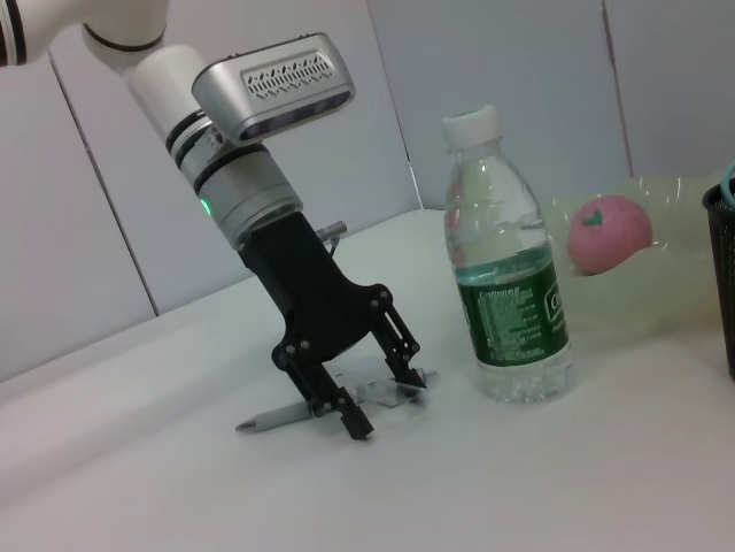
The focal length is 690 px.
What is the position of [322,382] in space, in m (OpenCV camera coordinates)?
(-0.033, 0.065, 0.432)

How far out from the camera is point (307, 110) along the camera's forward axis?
14.85 inches

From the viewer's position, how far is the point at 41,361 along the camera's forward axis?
2.653ft

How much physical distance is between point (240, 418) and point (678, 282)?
0.322m

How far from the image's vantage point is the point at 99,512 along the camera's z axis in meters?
0.451

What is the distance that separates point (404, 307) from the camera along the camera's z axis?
0.650 m

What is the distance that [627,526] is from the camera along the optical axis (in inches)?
12.08

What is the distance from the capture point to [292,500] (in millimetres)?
399

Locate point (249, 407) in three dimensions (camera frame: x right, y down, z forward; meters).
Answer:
(-0.097, 0.100, 0.538)

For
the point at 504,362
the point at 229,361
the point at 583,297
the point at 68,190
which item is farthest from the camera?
the point at 68,190

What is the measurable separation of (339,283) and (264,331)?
281 millimetres

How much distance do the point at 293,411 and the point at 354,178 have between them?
20.40 inches

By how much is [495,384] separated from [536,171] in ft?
1.287

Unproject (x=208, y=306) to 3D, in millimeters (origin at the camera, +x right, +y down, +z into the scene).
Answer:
(-202, 35, 843)

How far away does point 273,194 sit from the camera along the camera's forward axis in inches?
17.11

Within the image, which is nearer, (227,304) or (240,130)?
(240,130)

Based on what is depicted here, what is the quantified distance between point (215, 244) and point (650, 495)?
0.669 metres

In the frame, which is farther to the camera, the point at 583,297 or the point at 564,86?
the point at 564,86

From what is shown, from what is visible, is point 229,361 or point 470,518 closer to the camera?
point 470,518

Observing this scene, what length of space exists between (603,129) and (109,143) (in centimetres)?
54.4

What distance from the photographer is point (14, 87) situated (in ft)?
2.476

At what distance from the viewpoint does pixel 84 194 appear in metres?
0.806

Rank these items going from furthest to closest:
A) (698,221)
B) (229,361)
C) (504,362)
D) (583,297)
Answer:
(229,361) > (698,221) > (583,297) > (504,362)
